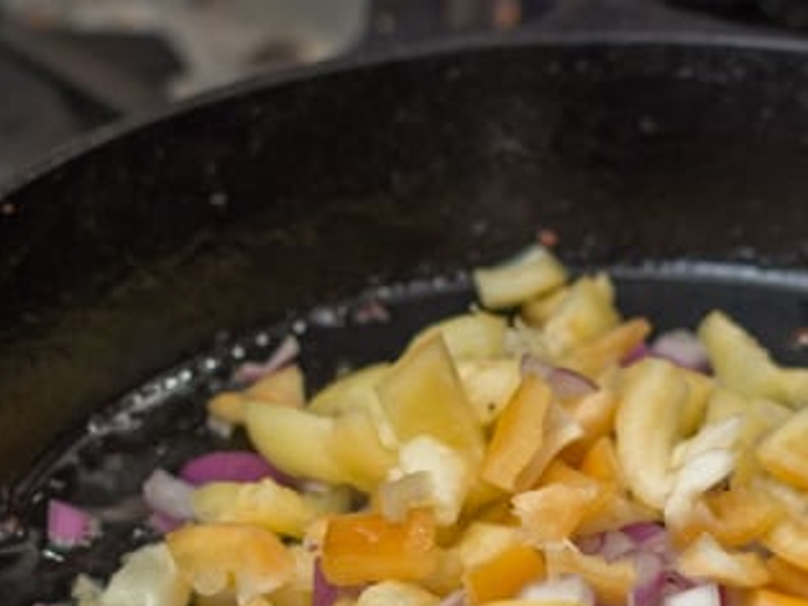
Query: What size is the diced orange pepper at (231, 558) along its longest edge?
Result: approx. 2.3 centimeters
Query: Please tell me the depth of the pile of chopped vegetables as seen from the camera.
Result: approx. 53.8 centimeters
